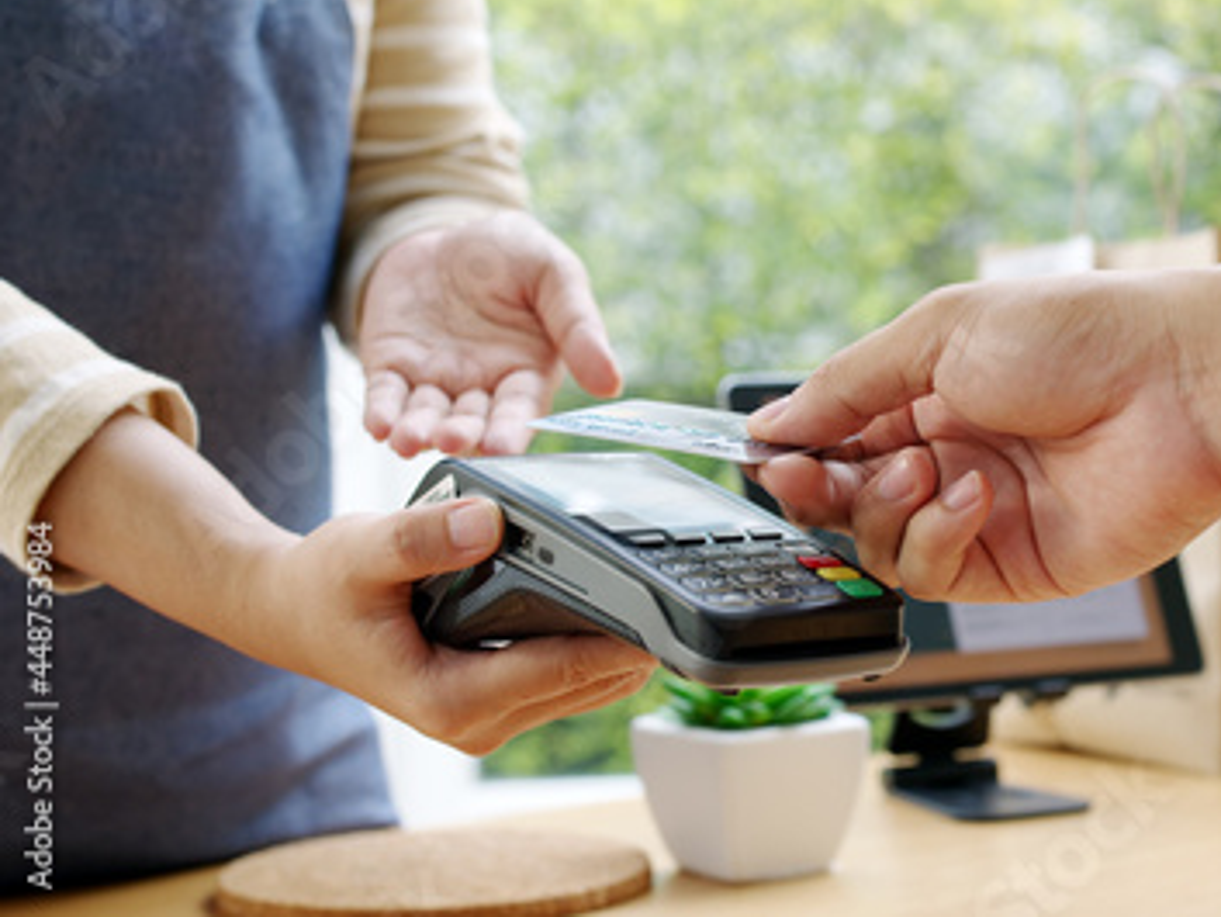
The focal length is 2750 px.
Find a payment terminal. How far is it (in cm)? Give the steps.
Position in the image: (658, 572)
Endpoints: (413, 500), (904, 634)
Size in the image = √((904 - 413)² + (634 - 500)²) = 509 px
True size ≈ 13.8 cm
Distance from the camera = focal length × true size / size in the image = 2750 × 13.8 / 509 = 74.6 cm
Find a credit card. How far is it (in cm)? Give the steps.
Position in the image: (669, 430)
Endpoints: (530, 423), (807, 448)
Size in the image = √((807 - 530)² + (448 - 423)²) = 278 px
True size ≈ 8.2 cm
Distance from the camera = focal length × true size / size in the image = 2750 × 8.2 / 278 = 81.1 cm
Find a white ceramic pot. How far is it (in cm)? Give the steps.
Position in the image: (752, 794)
Endpoints: (645, 790), (856, 794)
Size in the image = √((856 - 645)² + (794 - 790)²) = 211 px
True size ≈ 7.4 cm
Distance from the camera = focal length × true size / size in the image = 2750 × 7.4 / 211 = 96.4 cm
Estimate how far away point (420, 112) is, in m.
1.053
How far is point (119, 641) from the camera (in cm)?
94.4
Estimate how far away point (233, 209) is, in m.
0.974
